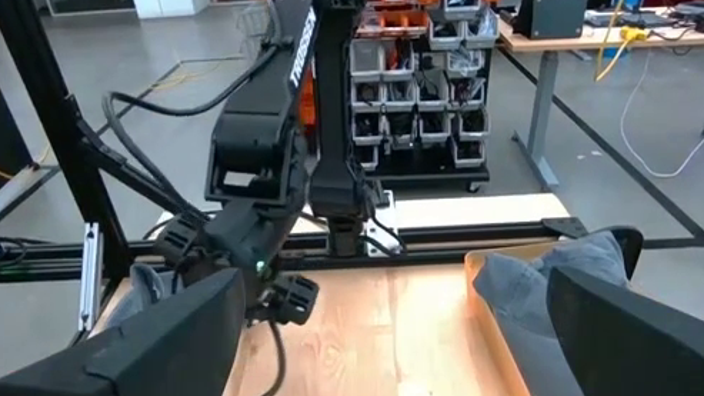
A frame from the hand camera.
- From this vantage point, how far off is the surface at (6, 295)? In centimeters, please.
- 197.6 centimeters
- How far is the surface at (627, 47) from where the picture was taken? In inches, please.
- 82.9 inches
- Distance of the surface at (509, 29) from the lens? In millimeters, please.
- 2242 millimeters
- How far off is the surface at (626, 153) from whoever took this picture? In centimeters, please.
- 277.3 centimeters
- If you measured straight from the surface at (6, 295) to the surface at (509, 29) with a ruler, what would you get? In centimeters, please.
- 261.0 centimeters
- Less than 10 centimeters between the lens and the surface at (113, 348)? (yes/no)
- yes
